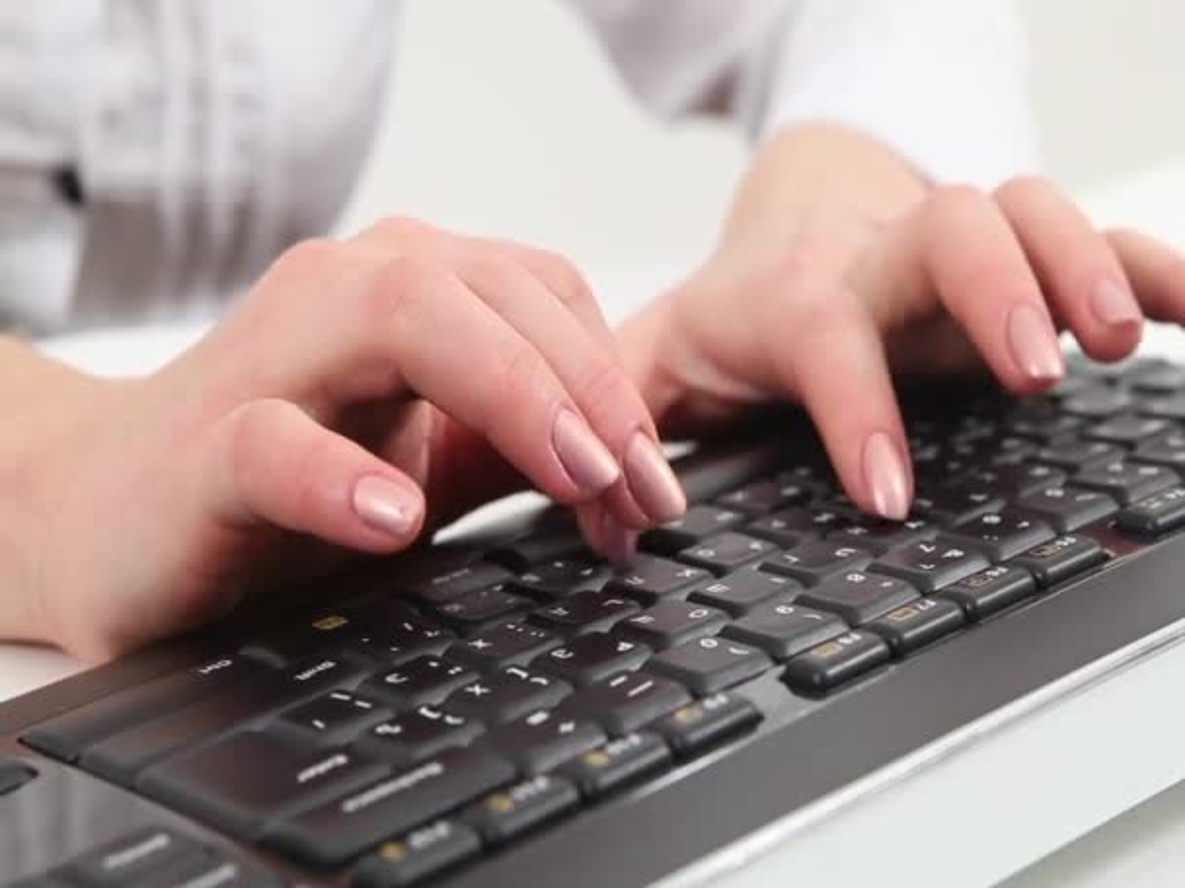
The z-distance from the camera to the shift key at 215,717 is 14.8 in.
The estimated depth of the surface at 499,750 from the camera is 13.7 in.
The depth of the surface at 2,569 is 18.1 in.
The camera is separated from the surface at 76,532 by 17.4 in.
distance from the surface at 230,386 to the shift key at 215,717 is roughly 3.3 in
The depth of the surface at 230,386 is 17.4 in.
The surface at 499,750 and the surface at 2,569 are 5.9 in apart.
